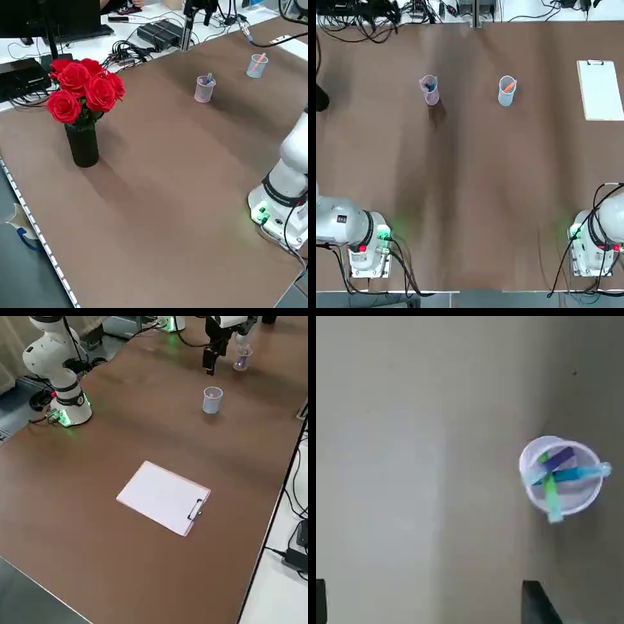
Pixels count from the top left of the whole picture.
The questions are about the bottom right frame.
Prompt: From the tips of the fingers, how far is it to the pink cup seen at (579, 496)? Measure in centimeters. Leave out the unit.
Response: 31.8

